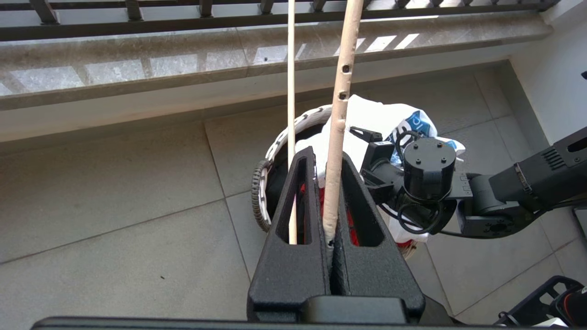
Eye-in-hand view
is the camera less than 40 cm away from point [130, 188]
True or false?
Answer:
false
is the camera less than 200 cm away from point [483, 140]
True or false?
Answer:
true
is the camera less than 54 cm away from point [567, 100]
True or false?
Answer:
false
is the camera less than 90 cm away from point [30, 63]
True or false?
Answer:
true
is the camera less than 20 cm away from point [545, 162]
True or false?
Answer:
false
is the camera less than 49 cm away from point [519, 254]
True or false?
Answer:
false
